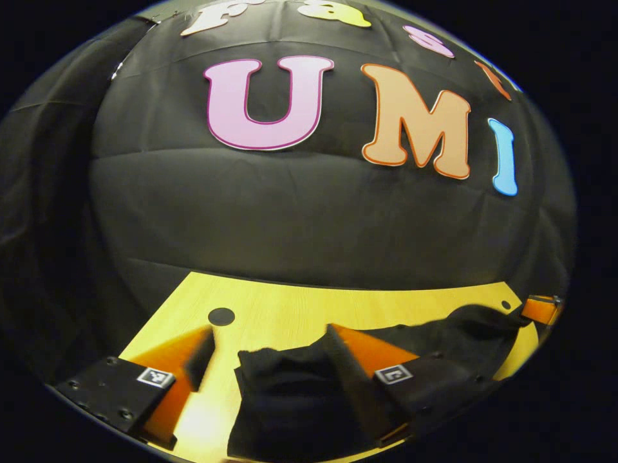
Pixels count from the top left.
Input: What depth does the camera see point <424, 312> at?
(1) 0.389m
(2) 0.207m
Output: (1)
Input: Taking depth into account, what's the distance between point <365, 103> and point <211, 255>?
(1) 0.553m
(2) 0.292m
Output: (1)
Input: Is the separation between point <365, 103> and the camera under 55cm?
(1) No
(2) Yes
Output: (2)
